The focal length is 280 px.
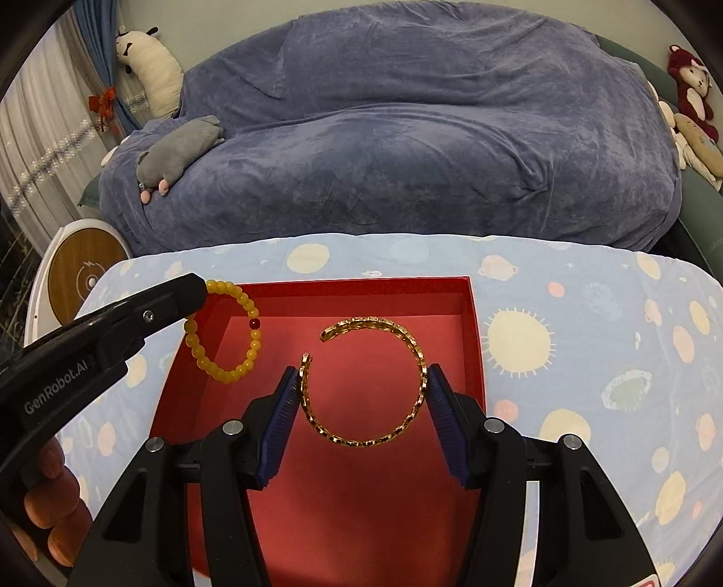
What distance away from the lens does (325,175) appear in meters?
0.665

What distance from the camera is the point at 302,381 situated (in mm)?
117

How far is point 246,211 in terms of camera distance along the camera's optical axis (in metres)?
0.755

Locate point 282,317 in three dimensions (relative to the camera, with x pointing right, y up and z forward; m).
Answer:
(-0.078, -0.013, 0.267)

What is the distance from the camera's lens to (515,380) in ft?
0.624

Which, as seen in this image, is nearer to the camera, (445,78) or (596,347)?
(596,347)

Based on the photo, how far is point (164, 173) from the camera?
755mm

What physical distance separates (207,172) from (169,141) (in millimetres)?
302

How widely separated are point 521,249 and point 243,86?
4.447 ft

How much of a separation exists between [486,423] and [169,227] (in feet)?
3.627

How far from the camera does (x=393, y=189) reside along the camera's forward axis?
65.8 cm

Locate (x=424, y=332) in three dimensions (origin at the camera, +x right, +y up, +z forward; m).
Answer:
(0.052, -0.023, 0.230)

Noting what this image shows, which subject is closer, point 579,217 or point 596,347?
point 596,347

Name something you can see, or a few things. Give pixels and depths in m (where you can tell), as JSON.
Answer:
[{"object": "yellow bead bracelet", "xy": [252, 349]}, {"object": "gold open bangle", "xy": [423, 361]}, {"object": "red box", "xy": [475, 343], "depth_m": 0.172}]

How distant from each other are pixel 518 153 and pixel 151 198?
1.245 meters

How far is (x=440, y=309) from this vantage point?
0.231m

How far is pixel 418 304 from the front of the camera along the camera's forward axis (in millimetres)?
229

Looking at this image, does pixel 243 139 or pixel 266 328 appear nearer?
pixel 266 328
